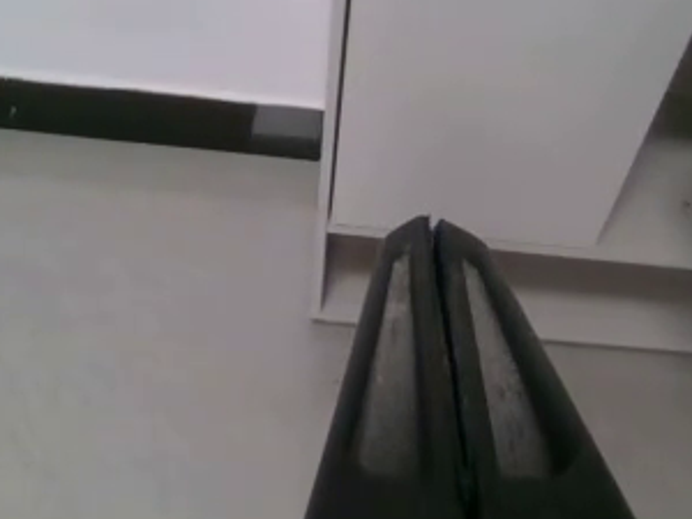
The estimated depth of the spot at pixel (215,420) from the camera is 61 cm.
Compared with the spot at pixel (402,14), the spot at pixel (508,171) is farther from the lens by 9 cm.
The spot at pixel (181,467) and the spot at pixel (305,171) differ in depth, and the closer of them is the spot at pixel (181,467).
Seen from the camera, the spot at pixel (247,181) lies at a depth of 79 cm.
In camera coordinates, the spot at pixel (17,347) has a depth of 63 cm.
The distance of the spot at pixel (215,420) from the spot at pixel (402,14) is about 35 cm.
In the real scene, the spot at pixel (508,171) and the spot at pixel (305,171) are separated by 30 cm, point to point.
